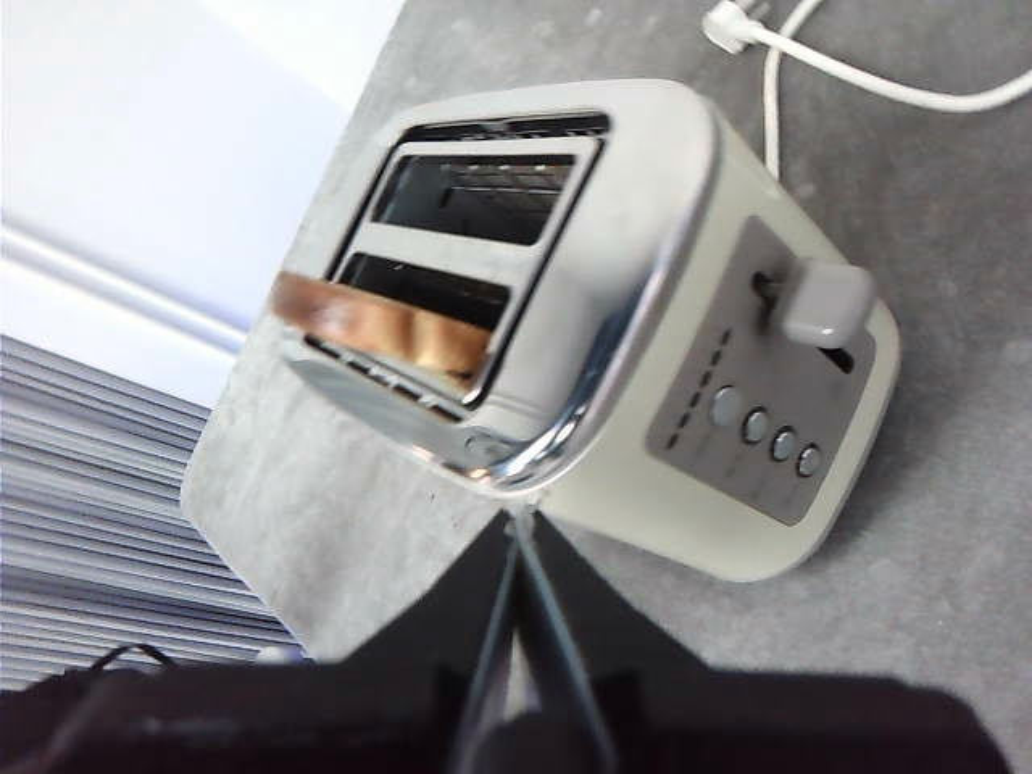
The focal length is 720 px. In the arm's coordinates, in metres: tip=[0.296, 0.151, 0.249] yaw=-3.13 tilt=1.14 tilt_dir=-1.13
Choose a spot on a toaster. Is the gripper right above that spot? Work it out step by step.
Toaster: at (674, 382)
Where the gripper would land: (931, 718)
Offset right in the picture ≈ -0.008 m
Offset up in the picture ≈ 0.076 m
Picture right, in the arm's axes = (cos(yaw), sin(yaw)) = (cos(-3.13), sin(-3.13)) = (-1.000, -0.012)
Picture up, in the arm's axes = (-sin(yaw), cos(yaw)) = (0.012, -1.000)
Move = offset right × picture right + offset up × picture up = -0.008 × (-1.000, -0.012) + 0.076 × (0.012, -1.000) = (0.009, -0.076) m
Target = tip + move = (0.296, 0.151) + (0.009, -0.076) = (0.305, 0.075) m
Length of the move = √(0.009² + (-0.076)²) = 0.077 m
Lined up (within 0.02 m)? 0.077 ≥ 0.02, so no
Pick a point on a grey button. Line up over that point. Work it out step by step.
Grey button: at (782, 447)
Where the gripper would land: (931, 718)
Offset right in the picture ≈ -0.003 m
Offset up in the picture ≈ 0.081 m
Picture right, in the arm's axes = (cos(yaw), sin(yaw)) = (cos(-3.13), sin(-3.13)) = (-1.000, -0.012)
Picture up, in the arm's axes = (-sin(yaw), cos(yaw)) = (0.012, -1.000)
Move = offset right × picture right + offset up × picture up = -0.003 × (-1.000, -0.012) + 0.081 × (0.012, -1.000) = (0.004, -0.081) m
Target = tip + move = (0.296, 0.151) + (0.004, -0.081) = (0.300, 0.070) m
Length of the move = √(0.004² + (-0.081)²) = 0.081 m
Lined up before the move (within 0.02 m)? 0.081 ≥ 0.02, so no
